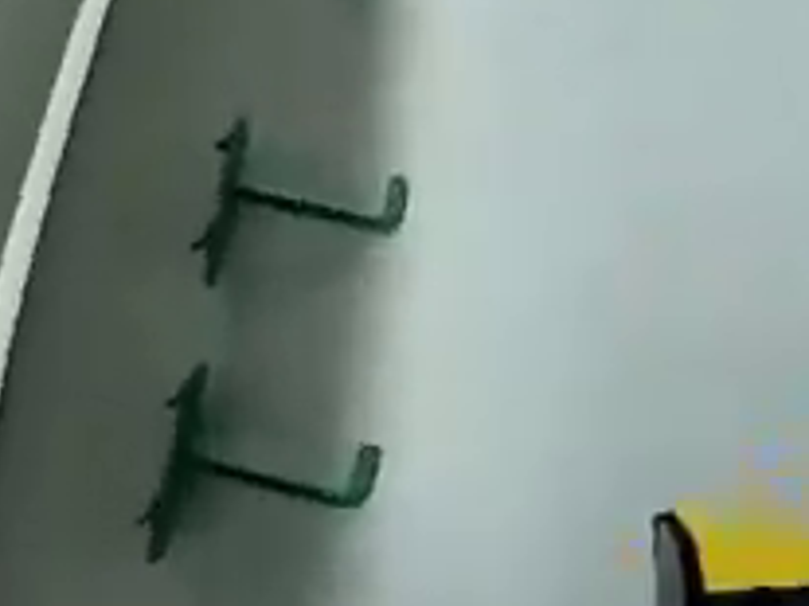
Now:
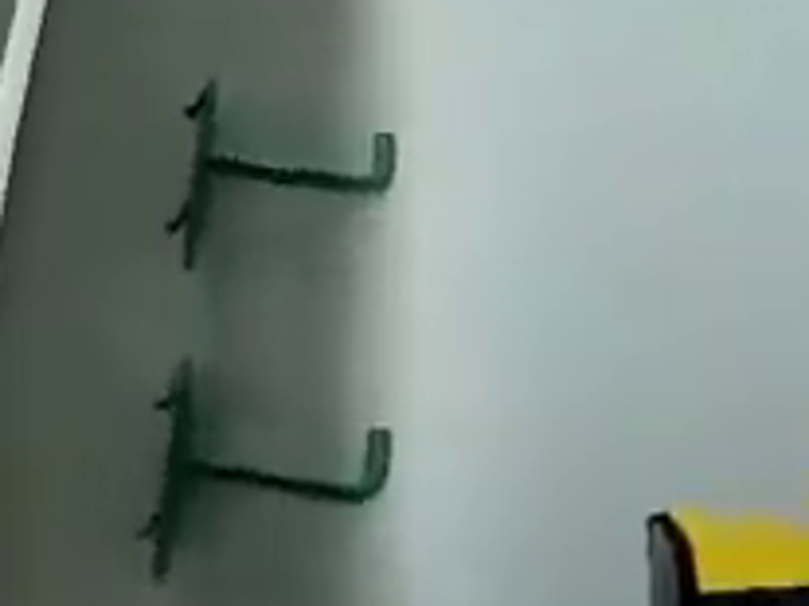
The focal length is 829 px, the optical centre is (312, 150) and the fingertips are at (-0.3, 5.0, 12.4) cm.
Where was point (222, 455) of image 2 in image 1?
[225, 454]
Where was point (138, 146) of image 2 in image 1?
[171, 172]
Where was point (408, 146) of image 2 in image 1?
[422, 186]
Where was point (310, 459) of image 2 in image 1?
[306, 466]
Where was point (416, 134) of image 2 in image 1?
[432, 173]
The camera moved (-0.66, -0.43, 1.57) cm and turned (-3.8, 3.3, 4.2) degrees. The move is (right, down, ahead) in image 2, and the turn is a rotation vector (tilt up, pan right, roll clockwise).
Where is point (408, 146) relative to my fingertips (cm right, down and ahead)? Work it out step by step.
Match in image 1: (422, 186)
Lens distortion: small
Corrected for the turn = (422, 186) rotated by (3.8, -3.3, -4.2) degrees = (374, 125)
Shift in x = 374 − 408 = -34 px
Pixels from centre = 374 − 312 = 62 px
Depth = (focal length × move right − pixels from centre × move ahead) ÷ shift = (829 × (-0.66) − 62 × 1.57) ÷ (-34) = (-547.14 − 97.34) ÷ (-34) = -644.48 ÷ (-34) = 19.0 cm
Right of the camera = (x − centre x) × depth ÷ focal length = (408 − 312) × 19.0 ÷ 829 = 2.2 cm
Down from the camera = (y − centre y) × depth ÷ focal length = (146 − 150) × 19.0 ÷ 829 = -0.1 cm
From the fingertips = (right, down, depth) − fingertips = (2.2, -0.1, 19.0) − (-0.3, 5.0, 12.4) = (2.5, -5.1, 6.6) cm
Between the fingers? no
